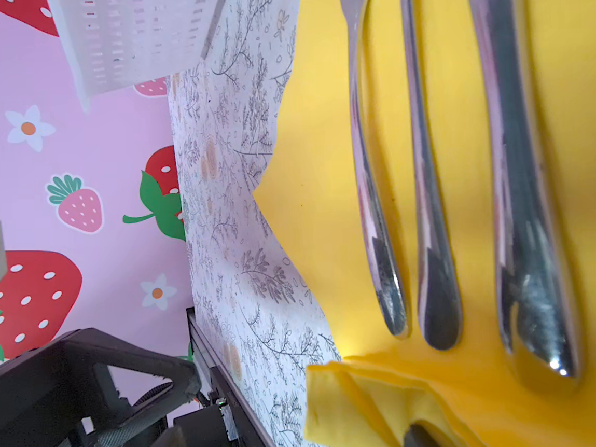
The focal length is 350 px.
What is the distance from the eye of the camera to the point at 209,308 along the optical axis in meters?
0.467

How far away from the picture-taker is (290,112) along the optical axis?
18.4cm

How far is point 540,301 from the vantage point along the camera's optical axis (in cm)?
7.8

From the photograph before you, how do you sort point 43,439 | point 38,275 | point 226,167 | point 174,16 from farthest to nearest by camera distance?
point 38,275 → point 226,167 → point 174,16 → point 43,439

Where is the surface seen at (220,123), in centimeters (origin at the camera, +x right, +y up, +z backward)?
(-6.9, 8.2, -31.5)

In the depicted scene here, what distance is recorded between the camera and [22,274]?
0.538m

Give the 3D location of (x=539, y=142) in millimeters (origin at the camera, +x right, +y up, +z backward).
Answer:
(52, 16, -78)

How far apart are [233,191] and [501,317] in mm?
245

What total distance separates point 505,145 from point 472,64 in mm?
22

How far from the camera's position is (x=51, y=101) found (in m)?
0.556

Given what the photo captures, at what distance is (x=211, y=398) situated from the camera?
16.72 inches

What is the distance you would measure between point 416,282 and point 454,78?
0.190 ft

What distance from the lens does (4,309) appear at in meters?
0.528

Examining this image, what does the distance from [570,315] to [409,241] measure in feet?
0.162

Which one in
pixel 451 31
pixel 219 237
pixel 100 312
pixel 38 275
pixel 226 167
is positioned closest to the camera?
pixel 451 31

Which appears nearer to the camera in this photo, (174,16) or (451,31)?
(451,31)

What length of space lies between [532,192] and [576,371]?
37 mm

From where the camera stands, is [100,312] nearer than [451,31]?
No

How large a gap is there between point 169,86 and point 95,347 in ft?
1.459

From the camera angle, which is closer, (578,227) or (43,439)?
(578,227)

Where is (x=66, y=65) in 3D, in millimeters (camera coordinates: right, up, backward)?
(-367, 232, -565)

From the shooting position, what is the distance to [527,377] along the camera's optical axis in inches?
3.25

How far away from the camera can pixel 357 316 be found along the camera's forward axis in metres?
0.147
